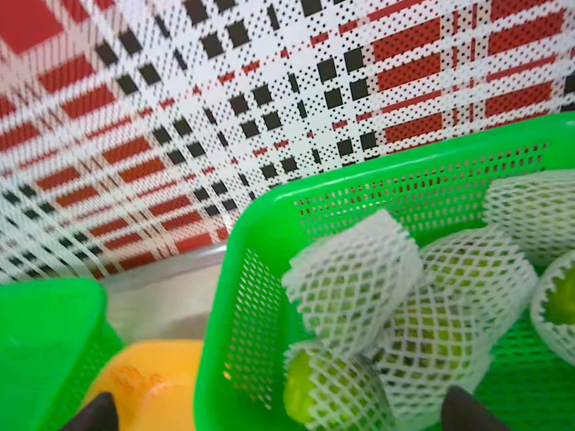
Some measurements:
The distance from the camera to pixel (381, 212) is 24.9 centimetres.
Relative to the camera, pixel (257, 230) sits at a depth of 36.7 centimetres.
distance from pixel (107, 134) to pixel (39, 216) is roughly 19.3 centimetres
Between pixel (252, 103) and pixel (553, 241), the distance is 32.3 centimetres.
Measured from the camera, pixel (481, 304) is 24.9 centimetres away.
